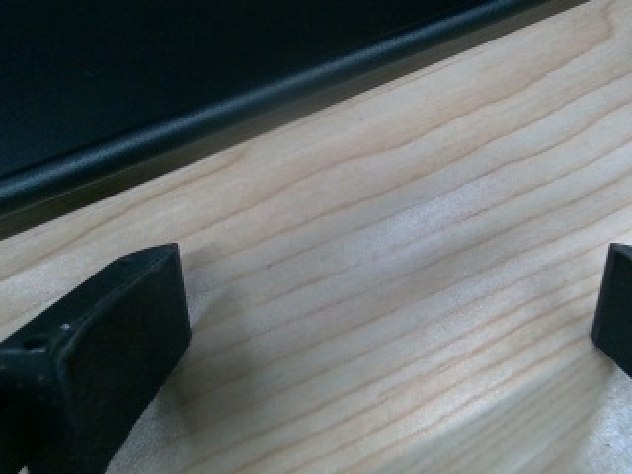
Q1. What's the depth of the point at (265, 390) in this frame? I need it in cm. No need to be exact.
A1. 12cm

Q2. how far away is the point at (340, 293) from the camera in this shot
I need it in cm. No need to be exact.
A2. 12cm

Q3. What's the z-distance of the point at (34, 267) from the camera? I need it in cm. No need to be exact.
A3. 13cm

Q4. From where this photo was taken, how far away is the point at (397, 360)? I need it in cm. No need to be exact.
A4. 12cm

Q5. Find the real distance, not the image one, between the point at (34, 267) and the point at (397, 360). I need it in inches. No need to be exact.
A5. 4in

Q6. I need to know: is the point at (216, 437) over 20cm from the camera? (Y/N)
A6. N

